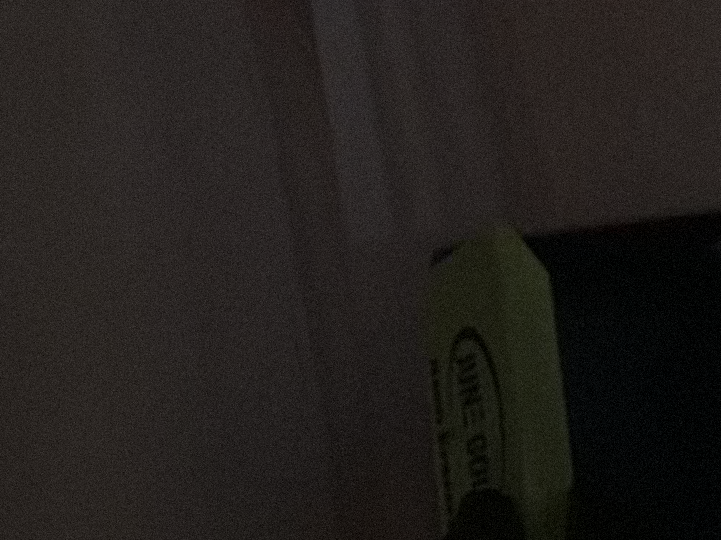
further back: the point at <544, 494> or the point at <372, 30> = point at <372, 30>
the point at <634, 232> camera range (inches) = 7.1
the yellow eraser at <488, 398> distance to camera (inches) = 4.2
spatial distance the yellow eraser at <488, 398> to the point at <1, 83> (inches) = 5.3
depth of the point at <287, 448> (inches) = 7.0
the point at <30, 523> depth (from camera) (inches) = 7.0
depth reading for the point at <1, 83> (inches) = 7.7
